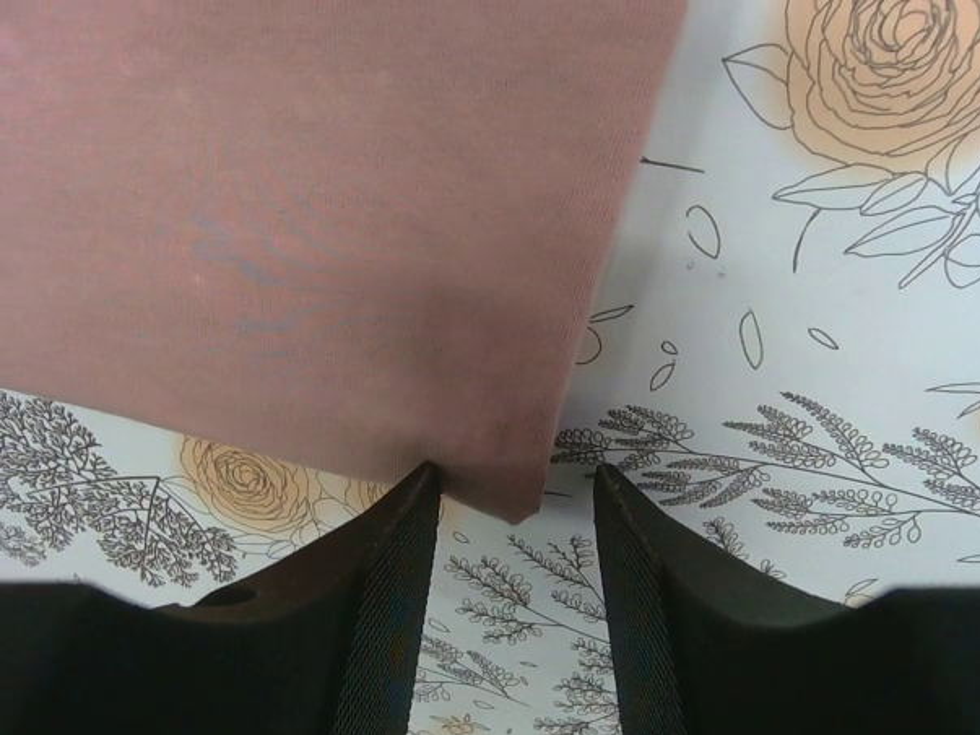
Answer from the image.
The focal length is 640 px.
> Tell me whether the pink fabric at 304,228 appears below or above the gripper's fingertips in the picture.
above
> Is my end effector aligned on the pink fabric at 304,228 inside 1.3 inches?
no
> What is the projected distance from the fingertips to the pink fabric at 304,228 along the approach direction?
around 2.8 centimeters
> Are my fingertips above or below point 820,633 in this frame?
above
